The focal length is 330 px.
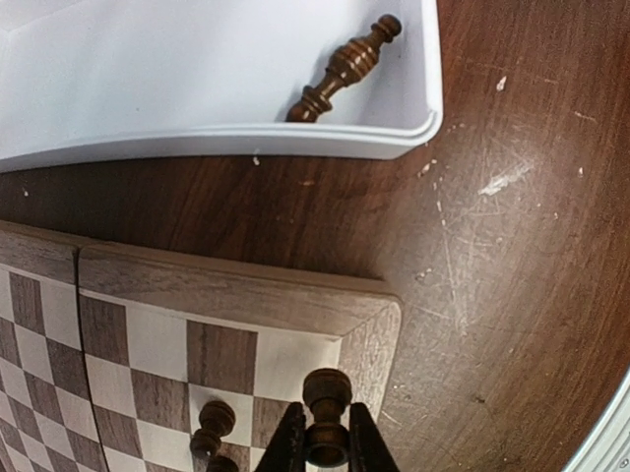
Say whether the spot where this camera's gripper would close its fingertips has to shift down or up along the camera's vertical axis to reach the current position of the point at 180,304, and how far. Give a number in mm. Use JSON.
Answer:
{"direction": "up", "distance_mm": 29}

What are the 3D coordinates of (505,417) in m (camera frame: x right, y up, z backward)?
(0.106, -0.101, -0.157)

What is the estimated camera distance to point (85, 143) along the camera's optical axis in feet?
0.33

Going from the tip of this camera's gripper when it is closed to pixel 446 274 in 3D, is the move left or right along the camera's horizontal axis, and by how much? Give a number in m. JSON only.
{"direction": "right", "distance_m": 0.056}

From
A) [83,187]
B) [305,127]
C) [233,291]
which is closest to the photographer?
[305,127]

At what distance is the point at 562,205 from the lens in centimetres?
14.1

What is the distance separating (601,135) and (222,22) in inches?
8.28

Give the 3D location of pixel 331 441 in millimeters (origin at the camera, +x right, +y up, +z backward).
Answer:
(2, -53, -79)

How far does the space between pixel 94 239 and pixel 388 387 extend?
0.552 feet

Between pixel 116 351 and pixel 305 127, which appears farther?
pixel 116 351

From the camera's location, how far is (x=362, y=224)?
0.14 m

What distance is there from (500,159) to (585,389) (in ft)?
0.53

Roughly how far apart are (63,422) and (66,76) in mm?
201

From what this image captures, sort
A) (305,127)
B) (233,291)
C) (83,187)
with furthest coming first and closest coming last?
1. (83,187)
2. (233,291)
3. (305,127)

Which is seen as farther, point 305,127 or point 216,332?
point 216,332

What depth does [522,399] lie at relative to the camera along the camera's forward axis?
0.510 feet

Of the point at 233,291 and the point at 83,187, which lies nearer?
the point at 233,291

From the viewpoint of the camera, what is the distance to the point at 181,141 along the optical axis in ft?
0.36

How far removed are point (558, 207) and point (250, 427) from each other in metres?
0.18

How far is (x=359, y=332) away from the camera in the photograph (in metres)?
0.12

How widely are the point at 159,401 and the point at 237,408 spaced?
39 millimetres

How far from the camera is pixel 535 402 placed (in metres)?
0.16

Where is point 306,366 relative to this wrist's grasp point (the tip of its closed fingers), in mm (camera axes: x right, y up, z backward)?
(-8, 5, -34)

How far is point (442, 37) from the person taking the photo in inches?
5.18

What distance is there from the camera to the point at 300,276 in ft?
0.43

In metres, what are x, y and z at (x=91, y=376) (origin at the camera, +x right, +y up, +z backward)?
(-0.117, -0.065, -0.129)

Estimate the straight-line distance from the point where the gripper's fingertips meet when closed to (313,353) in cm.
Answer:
3.5
